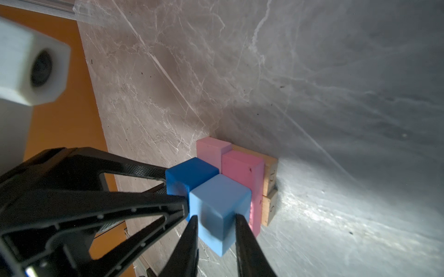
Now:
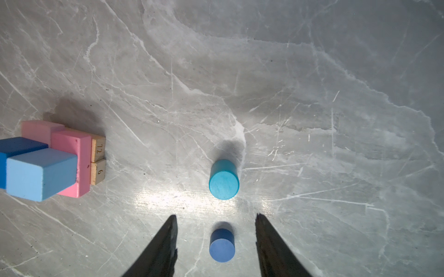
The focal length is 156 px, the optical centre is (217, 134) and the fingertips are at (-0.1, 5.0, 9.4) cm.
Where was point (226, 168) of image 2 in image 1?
out of view
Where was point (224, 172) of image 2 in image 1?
out of view
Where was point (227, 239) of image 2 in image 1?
out of view
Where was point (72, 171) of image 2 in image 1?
[247, 212]
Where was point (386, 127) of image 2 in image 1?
out of view
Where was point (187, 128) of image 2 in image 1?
out of view
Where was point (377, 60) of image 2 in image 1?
out of view
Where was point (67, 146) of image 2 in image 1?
[240, 175]
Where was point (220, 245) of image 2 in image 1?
out of view
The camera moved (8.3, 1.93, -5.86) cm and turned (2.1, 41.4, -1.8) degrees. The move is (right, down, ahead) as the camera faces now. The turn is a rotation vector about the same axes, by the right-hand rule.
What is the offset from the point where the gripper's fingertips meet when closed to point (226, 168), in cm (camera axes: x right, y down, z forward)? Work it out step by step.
Same point in image 1: out of view, so can't triangulate
Depth ≈ 15.3 cm
Right of the camera ≈ 0.9 cm
Down from the camera ≈ 3.1 cm
Offset = (right, down, depth) − fingertips = (0.9, 3.1, 15.3) − (-0.1, 5.0, 9.4) = (1.0, -1.9, 5.9) cm
If I closed now, would that point be between the fingertips? no
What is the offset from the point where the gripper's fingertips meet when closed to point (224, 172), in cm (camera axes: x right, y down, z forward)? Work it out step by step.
Same point in image 1: out of view, so can't triangulate
Depth ≈ 14.8 cm
Right of the camera ≈ 0.7 cm
Down from the camera ≈ 3.4 cm
Offset = (right, down, depth) − fingertips = (0.7, 3.4, 14.8) − (-0.1, 5.0, 9.4) = (0.8, -1.6, 5.4) cm
If I closed now, would that point be between the fingertips? no
